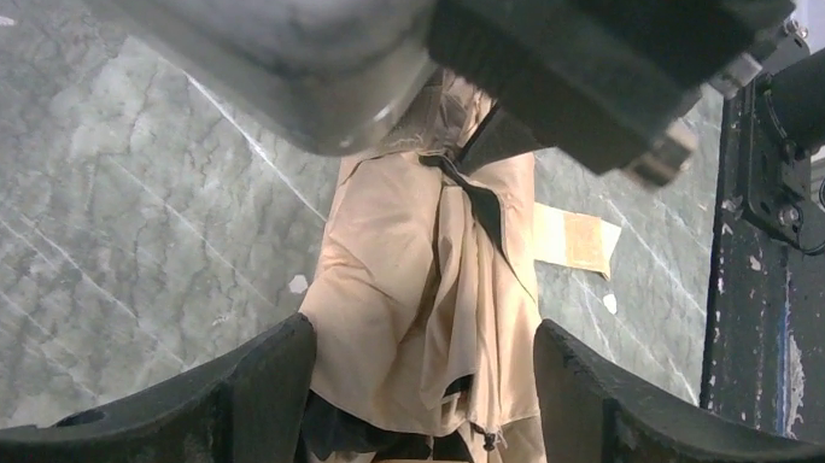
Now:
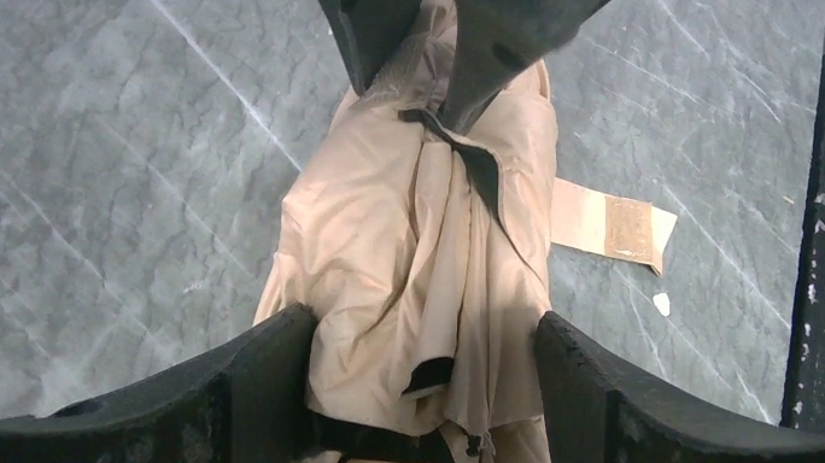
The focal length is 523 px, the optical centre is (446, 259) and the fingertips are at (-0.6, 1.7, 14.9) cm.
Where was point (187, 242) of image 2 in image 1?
[211, 278]
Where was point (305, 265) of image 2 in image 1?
[347, 296]
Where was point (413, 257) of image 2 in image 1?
[438, 285]
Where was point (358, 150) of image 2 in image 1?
[392, 190]
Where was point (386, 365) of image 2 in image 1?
[416, 377]
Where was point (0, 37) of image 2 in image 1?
[3, 80]
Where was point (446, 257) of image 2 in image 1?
[465, 284]
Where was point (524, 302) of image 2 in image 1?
[524, 317]
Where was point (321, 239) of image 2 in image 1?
[363, 272]
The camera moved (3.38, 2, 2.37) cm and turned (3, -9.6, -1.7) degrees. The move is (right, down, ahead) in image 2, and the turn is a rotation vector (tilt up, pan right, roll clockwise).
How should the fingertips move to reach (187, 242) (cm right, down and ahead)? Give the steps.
In image 1: (211, 278)
Lens distortion: small
Corrected for the turn = (211, 278) rotated by (-3, 9.6, 1.7) degrees = (308, 298)
Shift in x = 308 − 187 = 121 px
Pixels from centre = 308 − 446 = -138 px
Depth = (focal length × move right − pixels from centre × move ahead) / shift = (523 × 3.38 − (-138) × 2.37) / 121 = (1767.74 − (-327.06)) / 121 = 2094.8 / 121 = 17.3 cm
Right of the camera = (x − centre x) × depth / focal length = (187 − 446) × 17.3 / 523 = -8.6 cm
Down from the camera = (y − centre y) × depth / focal length = (242 − 259) × 17.3 / 523 = -0.6 cm
From the fingertips = (right, down, depth) − fingertips = (-8.6, -0.6, 17.3) − (-0.6, 1.7, 14.9) = (-8.0, -2.3, 2.4) cm
Between the fingers? no
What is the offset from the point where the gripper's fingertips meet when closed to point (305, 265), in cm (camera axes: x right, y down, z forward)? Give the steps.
In image 1: (347, 296)
Lens distortion: small
Corrected for the turn = (347, 296) rotated by (-3, 9.6, 1.7) degrees = (434, 321)
Shift in x = 434 − 305 = 129 px
Pixels from centre = 434 − 446 = -12 px
Depth = (focal length × move right − pixels from centre × move ahead) / shift = (523 × 3.38 − (-12) × 2.37) / 129 = (1767.74 − (-28.44)) / 129 = 1796.18 / 129 = 13.9 cm
Right of the camera = (x − centre x) × depth / focal length = (305 − 446) × 13.9 / 523 = -3.7 cm
Down from the camera = (y − centre y) × depth / focal length = (265 − 259) × 13.9 / 523 = 0.2 cm
From the fingertips = (right, down, depth) − fingertips = (-3.7, 0.2, 13.9) − (-0.6, 1.7, 14.9) = (-3.1, -1.5, -1.0) cm
Between the fingers? maybe
